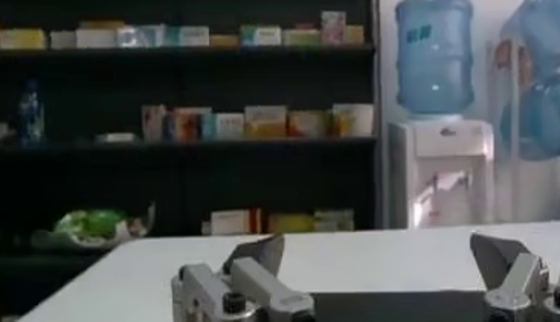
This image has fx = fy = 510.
Question: Depth check: is the white table near <96, 316> in front of the spot at pixel <170, 77> from the camera's point of view? Answer in JSON.
Answer: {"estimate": true}

Question: i need the depth for the spot at pixel <138, 164>
Use meters. Answer in JSON.
Answer: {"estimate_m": 1.96}

Question: Give me the range from the camera to the spot at pixel <241, 23>. Use meters. Answer in JSON.
Answer: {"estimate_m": 1.86}

Question: Tell me the distance from the camera to the spot at pixel <37, 98>. Use meters. Answer in JSON.
Answer: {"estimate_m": 1.81}

Question: Report the depth value at the spot at pixel <263, 133>. Use meters. Answer in JSON.
Answer: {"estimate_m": 1.82}

Question: What depth would a depth sensor at the camera report for the spot at pixel <293, 87>, in meters? Answer in JSON.
Answer: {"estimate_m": 1.90}

Question: the depth at the spot at pixel <147, 84>, in meters? Answer in JSON.
Answer: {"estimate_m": 1.94}

Question: Estimate the distance that separates the spot at pixel <263, 133> and the white table near <96, 316>. Use meters. Answer in JSON.
Answer: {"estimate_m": 1.38}

